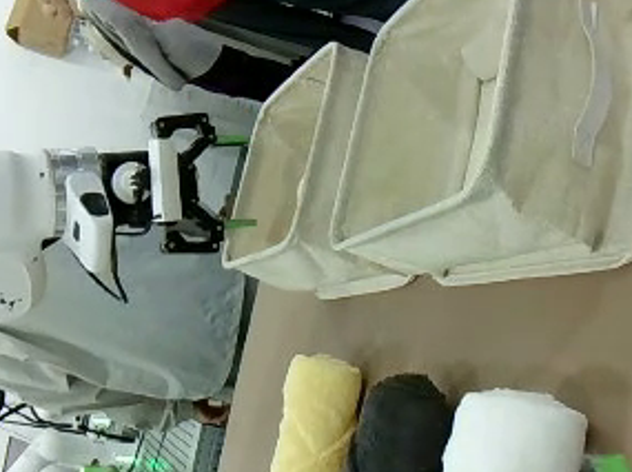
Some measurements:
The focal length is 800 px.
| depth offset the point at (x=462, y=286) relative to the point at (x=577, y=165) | 22.1 centimeters |
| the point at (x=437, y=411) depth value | 62.1 centimeters |
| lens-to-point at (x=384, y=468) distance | 61.1 centimeters |
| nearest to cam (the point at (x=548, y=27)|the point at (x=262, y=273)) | the point at (x=548, y=27) |
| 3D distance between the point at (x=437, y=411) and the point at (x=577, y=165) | 24.0 centimeters |
